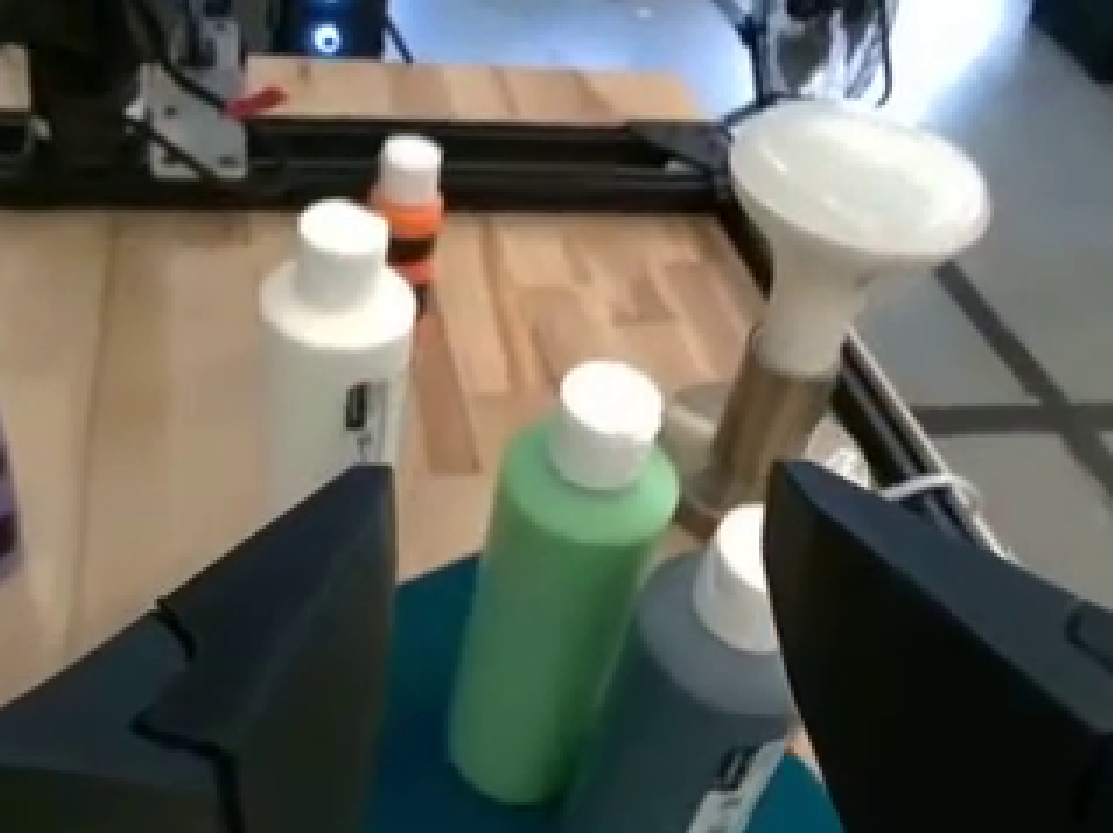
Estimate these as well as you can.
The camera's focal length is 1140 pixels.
1. How wide do my fingers need to spread to hold the white cap at <610, 393>, in cm?
2.5 centimeters.
2. Tell me the distance from the viewpoint to the white cap at <610, 393>. In cm, please.
29.8 centimeters.
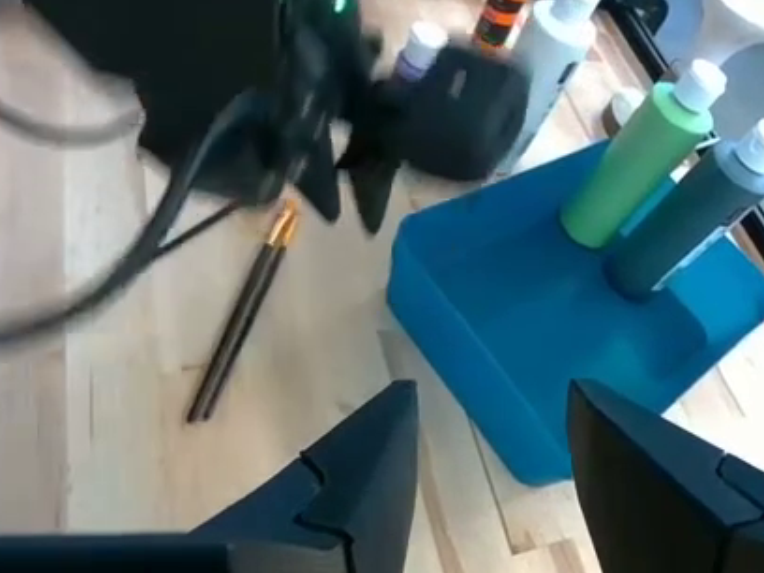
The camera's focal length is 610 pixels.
3. How wide do my fingers need to spread to hold the light green bottle, in cm?
4.7 centimeters.
4. Tell me the distance from the viewpoint to the light green bottle. In cm, please.
40.7 centimeters.
